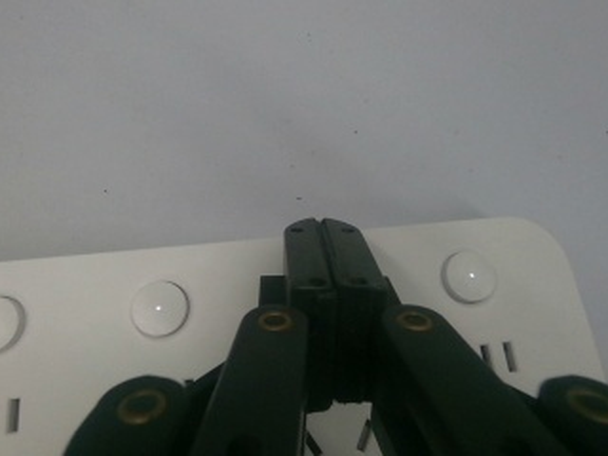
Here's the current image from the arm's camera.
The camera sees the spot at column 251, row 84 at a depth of 16.4 centimetres.
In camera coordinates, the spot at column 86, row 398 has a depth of 9.7 centimetres.
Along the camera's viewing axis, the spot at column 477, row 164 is 16.6 centimetres out.
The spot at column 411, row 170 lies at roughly 16.1 centimetres from the camera.
